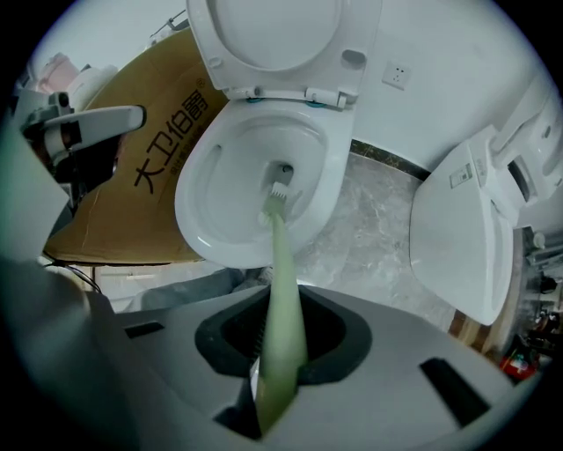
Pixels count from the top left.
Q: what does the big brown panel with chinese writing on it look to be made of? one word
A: cardboard
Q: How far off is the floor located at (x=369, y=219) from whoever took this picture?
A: 576 mm
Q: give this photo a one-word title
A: scrubbing
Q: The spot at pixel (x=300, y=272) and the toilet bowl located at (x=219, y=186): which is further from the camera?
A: the spot at pixel (x=300, y=272)
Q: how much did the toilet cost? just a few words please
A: can't tell from the photo
